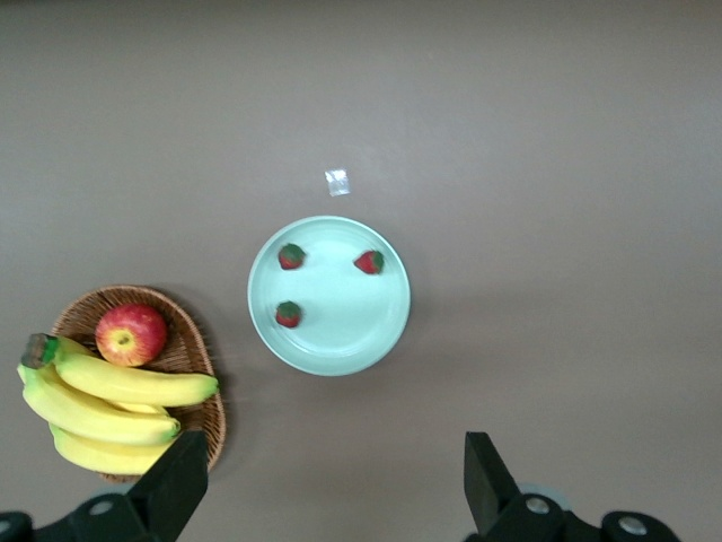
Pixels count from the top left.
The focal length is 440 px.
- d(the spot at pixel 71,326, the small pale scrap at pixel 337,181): 38 cm
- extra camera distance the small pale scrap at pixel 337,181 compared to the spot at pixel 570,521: 44 cm
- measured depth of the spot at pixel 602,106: 52 cm
